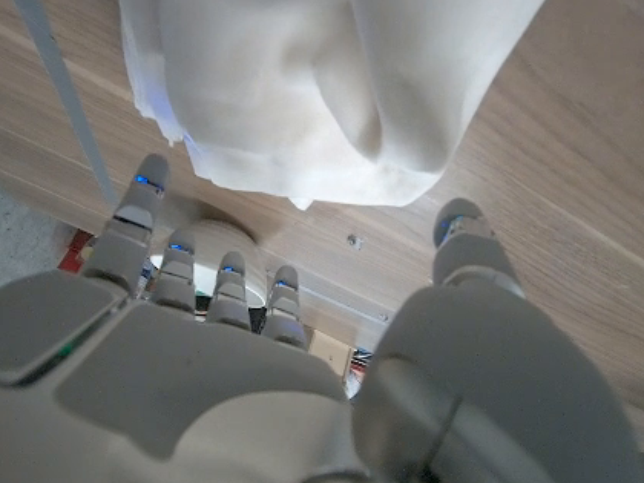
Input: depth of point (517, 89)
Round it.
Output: ~16 cm.
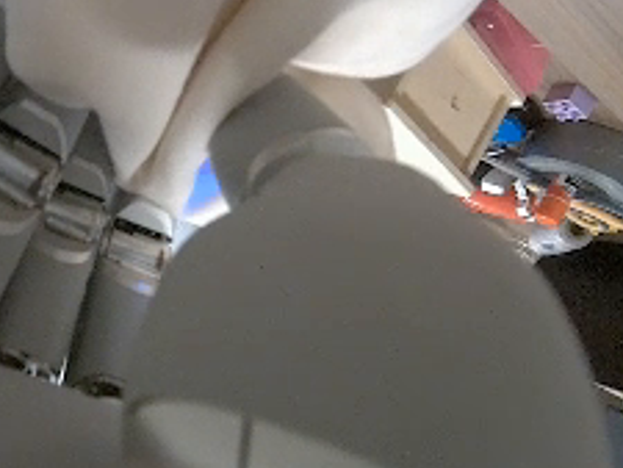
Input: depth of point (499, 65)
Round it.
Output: ~65 cm.
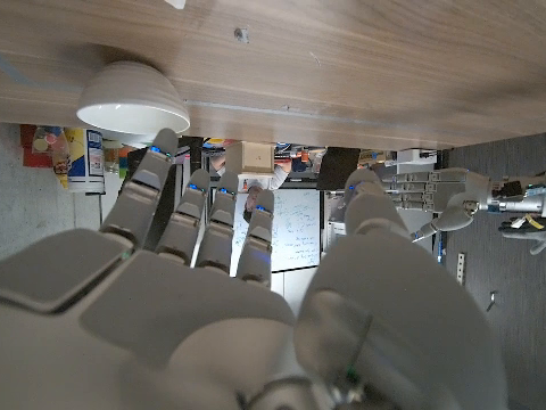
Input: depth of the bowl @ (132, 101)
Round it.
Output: ~28 cm.
